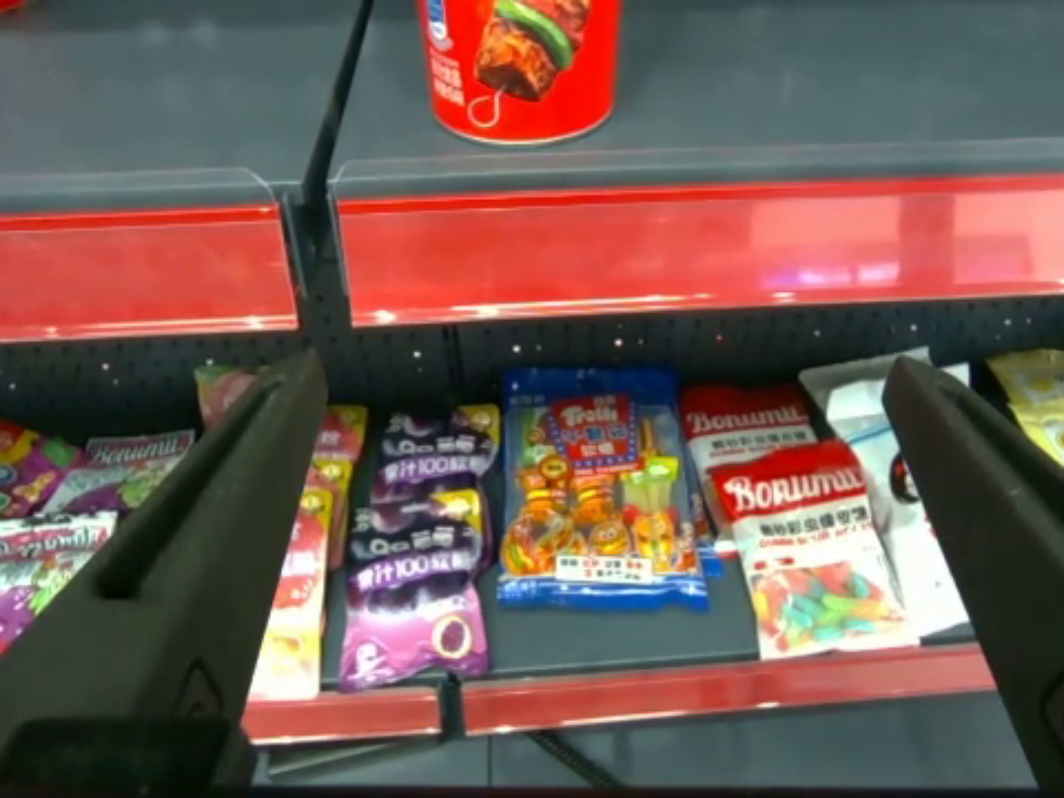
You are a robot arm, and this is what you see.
Prompt: Give me the width of the snack bags, please.
[a] 94 millimetres
[b] 152 millimetres
[c] 246 millimetres
Response: [b]

